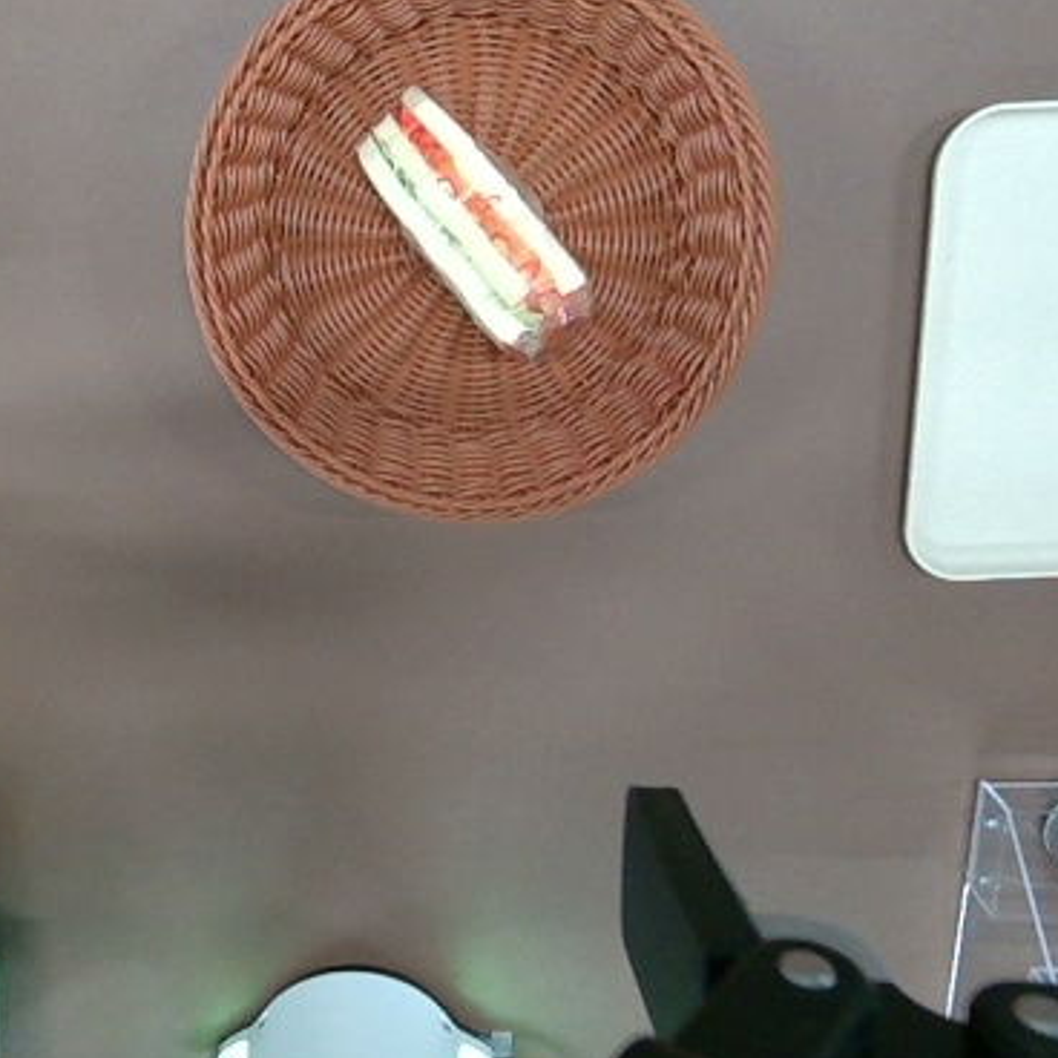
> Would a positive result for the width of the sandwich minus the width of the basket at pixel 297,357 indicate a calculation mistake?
yes
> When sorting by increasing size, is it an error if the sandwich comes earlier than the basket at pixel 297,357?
no
